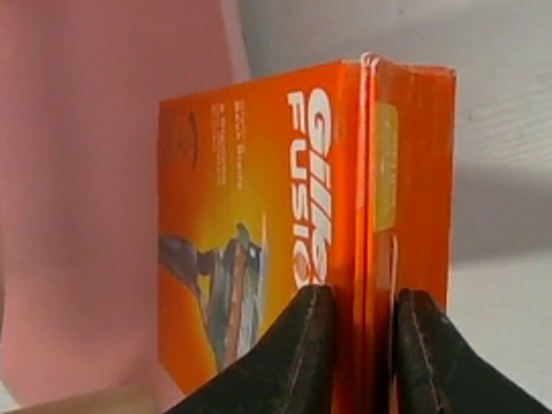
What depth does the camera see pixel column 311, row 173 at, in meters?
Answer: I'd estimate 0.152 meters.
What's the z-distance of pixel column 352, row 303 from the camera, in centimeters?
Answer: It's 13.5 centimeters away.
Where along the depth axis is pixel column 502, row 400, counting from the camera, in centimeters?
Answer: About 8.7 centimeters from the camera.
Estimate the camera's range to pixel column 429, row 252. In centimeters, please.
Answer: I'd estimate 15.5 centimeters.
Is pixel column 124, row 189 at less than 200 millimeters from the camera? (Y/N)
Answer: N
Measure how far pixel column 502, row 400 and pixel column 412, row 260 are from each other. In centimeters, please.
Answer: Straight line: 6.2 centimeters.
